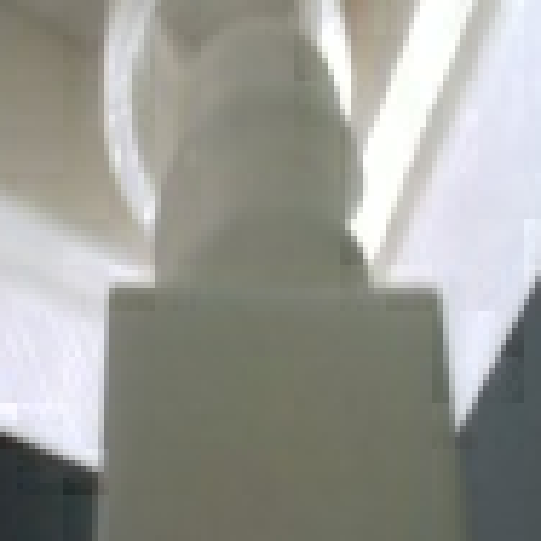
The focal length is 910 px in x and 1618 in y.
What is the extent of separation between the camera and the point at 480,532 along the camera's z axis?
200 mm

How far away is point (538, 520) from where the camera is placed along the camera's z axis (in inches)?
7.86

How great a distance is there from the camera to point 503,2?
11.4 cm

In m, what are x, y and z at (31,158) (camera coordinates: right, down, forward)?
(-0.033, -0.009, 0.125)

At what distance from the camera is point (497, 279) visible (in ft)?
0.43

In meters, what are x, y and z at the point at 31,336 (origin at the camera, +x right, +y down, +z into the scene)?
(-0.035, 0.005, 0.130)

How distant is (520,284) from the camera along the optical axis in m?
0.13

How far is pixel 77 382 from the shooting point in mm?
134

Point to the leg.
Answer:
(290, 520)

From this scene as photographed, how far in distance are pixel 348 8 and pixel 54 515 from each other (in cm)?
9.3

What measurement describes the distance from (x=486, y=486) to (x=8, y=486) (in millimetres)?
101

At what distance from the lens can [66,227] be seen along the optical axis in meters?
0.12

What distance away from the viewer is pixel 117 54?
0.11 meters
